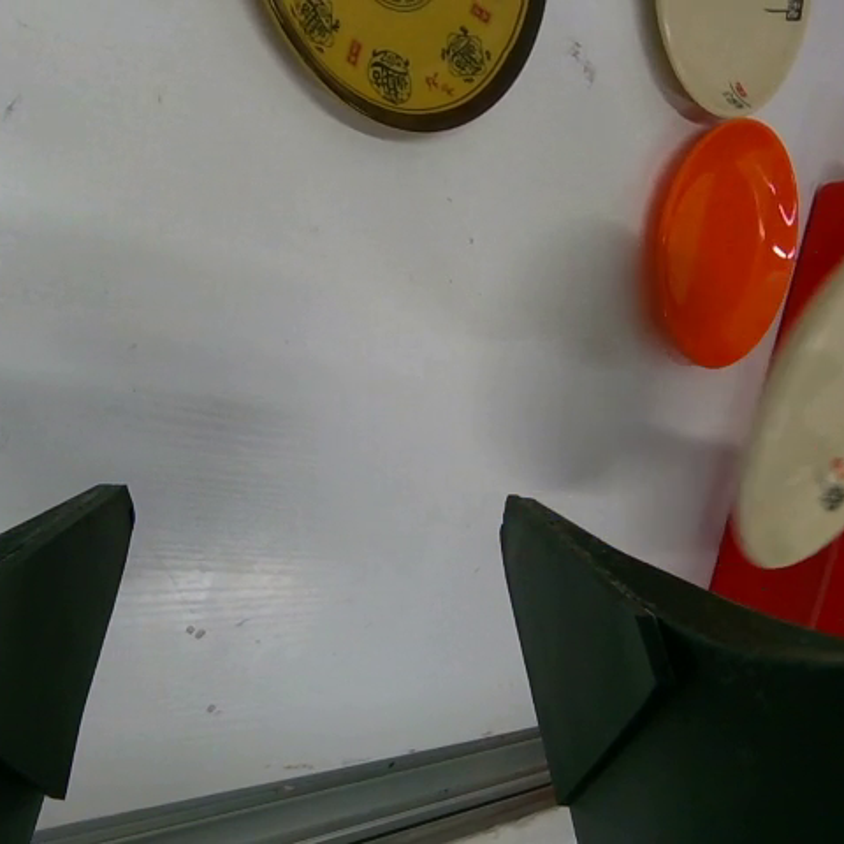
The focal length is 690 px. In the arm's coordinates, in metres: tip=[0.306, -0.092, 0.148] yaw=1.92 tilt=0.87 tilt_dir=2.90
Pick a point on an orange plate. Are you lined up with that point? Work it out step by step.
Orange plate: pixel (723, 224)
Going straight down, the gripper lands at: (126, 412)
Offset right in the image ≈ 0.377 m
Offset up in the image ≈ 0.089 m
Image right, in the arm's axes = (cos(yaw), sin(yaw)) = (cos(1.92), sin(1.92)) = (-0.342, 0.940)
Image up, in the arm's axes = (-sin(yaw), cos(yaw)) = (-0.940, -0.342)
Move = offset right · image right + offset up · image up = 0.377 · (-0.342, 0.940) + 0.089 · (-0.940, -0.342) = (-0.213, 0.324) m
Goal = tip + move = (0.306, -0.092) + (-0.213, 0.324) = (0.093, 0.232) m
Length of the move = √((-0.213)² + 0.324²) = 0.388 m
Lined up (within 0.02 m)? 0.388 ≥ 0.02, so no
